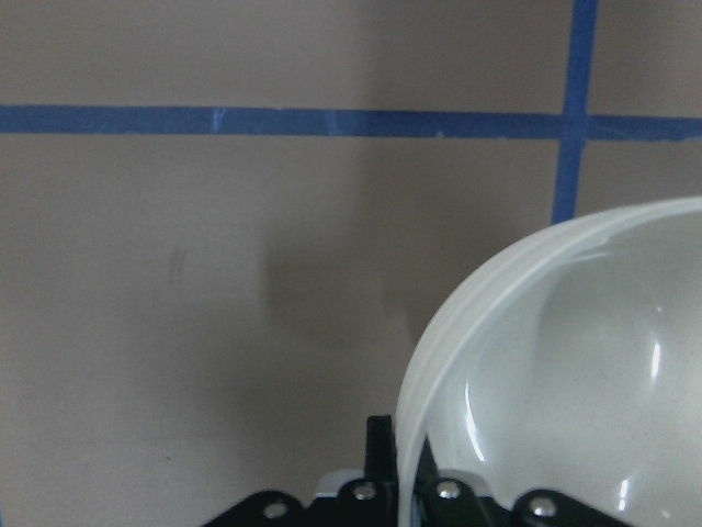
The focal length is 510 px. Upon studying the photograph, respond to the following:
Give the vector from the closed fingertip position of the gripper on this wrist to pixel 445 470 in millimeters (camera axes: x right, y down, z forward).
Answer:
(20, 14, 18)

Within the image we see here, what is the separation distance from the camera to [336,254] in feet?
0.667

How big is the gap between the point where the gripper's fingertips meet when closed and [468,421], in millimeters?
47

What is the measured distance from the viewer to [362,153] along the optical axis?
0.642ft

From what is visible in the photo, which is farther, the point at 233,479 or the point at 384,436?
the point at 233,479

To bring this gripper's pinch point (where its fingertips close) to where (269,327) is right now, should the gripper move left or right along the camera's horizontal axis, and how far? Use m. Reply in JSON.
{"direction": "left", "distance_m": 0.047}

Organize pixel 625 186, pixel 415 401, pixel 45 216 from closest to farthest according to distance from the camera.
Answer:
pixel 415 401, pixel 45 216, pixel 625 186

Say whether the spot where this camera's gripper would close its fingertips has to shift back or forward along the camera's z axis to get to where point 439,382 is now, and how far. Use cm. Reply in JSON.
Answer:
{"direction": "back", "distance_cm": 2.1}

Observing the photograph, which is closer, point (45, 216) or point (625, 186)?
point (45, 216)

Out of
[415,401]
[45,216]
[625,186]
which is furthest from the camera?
[625,186]

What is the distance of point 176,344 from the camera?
0.667ft

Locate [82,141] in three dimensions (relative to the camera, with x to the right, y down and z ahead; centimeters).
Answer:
(-9.8, -4.5, 18.3)

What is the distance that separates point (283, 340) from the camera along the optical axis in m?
0.208

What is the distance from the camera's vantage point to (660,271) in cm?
17.4

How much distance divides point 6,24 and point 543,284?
0.684ft

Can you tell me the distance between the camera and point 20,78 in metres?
0.177

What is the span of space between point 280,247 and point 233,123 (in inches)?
1.95

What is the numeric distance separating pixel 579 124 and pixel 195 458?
0.685ft

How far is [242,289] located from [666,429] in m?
0.171

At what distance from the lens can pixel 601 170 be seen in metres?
0.209

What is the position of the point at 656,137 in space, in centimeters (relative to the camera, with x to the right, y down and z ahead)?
(12.4, -5.3, 20.9)

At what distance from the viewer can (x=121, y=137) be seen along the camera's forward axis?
0.185 meters

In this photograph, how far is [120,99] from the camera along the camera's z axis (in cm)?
18.2

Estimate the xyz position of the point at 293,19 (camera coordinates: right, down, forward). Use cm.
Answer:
(-2.2, -8.9, 18.3)

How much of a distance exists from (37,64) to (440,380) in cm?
17.2

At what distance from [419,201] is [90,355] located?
14.3cm

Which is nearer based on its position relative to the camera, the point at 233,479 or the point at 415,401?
the point at 415,401
